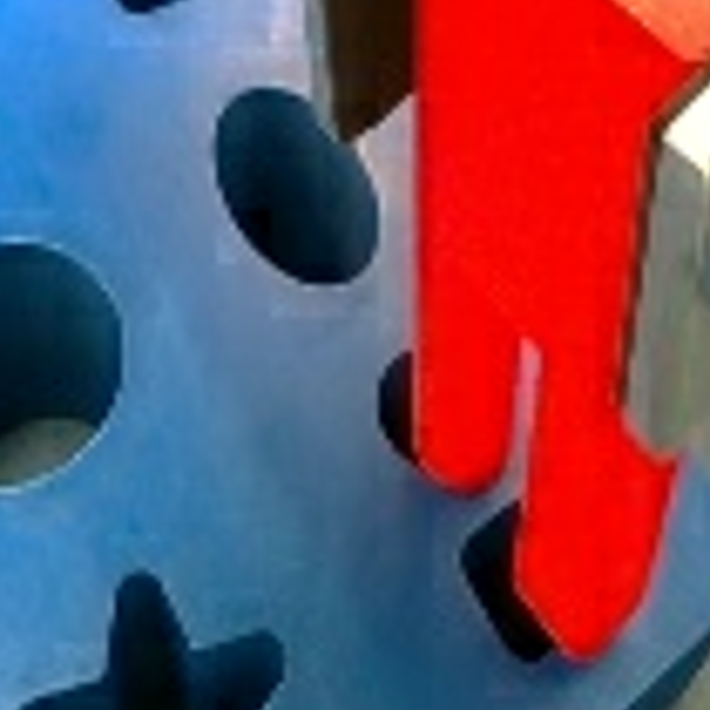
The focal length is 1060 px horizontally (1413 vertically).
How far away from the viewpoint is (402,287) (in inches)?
8.88

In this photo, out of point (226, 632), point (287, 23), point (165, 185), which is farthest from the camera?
point (287, 23)

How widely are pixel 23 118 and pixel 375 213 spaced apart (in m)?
0.077

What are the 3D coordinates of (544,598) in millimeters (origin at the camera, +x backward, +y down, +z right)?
(-175, 31, 32)

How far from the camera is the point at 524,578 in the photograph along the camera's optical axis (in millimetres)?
179

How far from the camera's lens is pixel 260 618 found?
0.625 ft

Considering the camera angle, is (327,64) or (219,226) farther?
(219,226)

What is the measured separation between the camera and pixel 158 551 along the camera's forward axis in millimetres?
195

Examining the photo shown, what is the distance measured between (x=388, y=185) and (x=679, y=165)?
0.449 feet

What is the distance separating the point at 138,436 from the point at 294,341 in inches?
1.34

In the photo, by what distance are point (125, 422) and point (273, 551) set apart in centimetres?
3.5

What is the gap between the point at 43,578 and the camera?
19.1cm

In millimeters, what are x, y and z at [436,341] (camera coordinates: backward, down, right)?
(-180, -2, 14)

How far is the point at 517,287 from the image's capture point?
147mm

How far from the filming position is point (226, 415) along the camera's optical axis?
20.8cm

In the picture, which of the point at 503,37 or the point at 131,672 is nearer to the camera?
the point at 503,37

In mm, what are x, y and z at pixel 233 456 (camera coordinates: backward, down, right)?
(-204, 15, -23)

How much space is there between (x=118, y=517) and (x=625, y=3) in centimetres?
12.3

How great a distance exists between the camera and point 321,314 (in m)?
0.221

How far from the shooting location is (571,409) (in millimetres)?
148

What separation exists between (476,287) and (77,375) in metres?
0.123

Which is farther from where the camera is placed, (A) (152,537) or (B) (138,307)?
(B) (138,307)

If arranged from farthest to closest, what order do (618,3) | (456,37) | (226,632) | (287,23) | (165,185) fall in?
1. (287,23)
2. (165,185)
3. (226,632)
4. (456,37)
5. (618,3)
